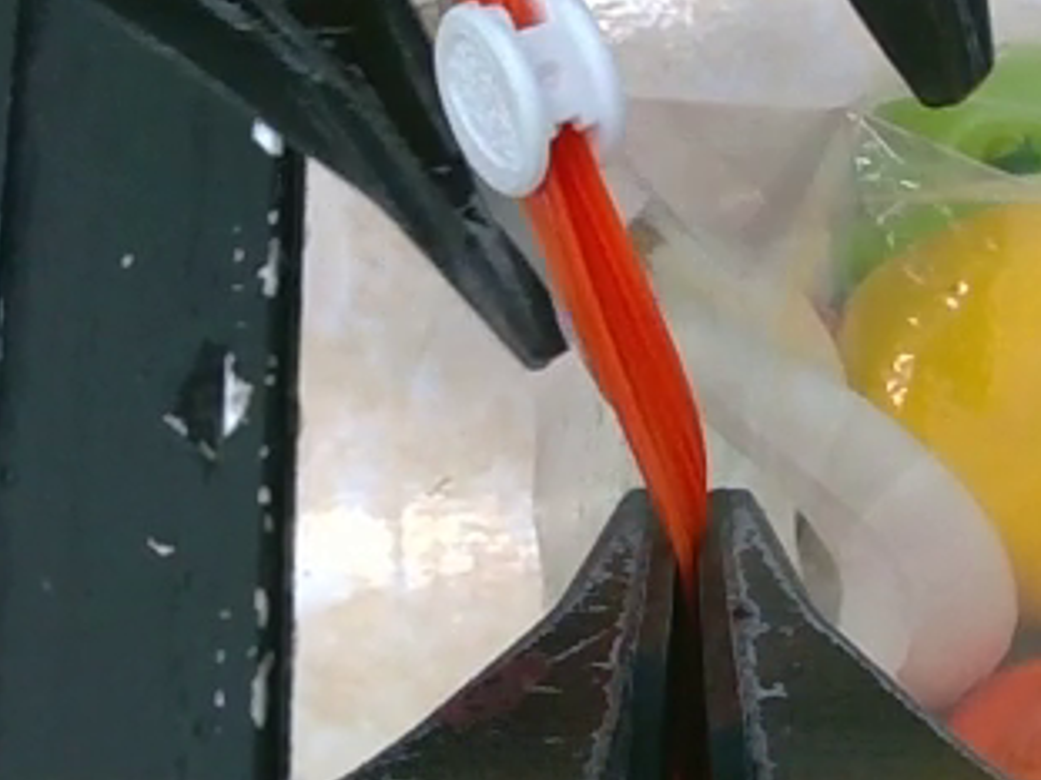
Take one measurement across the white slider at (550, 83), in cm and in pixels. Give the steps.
Real span ≈ 1.4 cm
Edges: (447, 111), (612, 68)
Apparent span = sqrt((612 - 447)^2 + (111 - 68)^2) = 171 px
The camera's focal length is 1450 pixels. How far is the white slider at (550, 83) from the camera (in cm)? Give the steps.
Depth = focal length * real span / apparent span = 1450 * 1.4 / 171 = 11.9 cm
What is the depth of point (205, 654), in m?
0.308
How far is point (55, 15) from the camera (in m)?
0.336
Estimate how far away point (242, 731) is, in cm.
30.5
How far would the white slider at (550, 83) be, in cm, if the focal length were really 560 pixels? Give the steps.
Depth = focal length * real span / apparent span = 560 * 1.4 / 171 = 4.6 cm
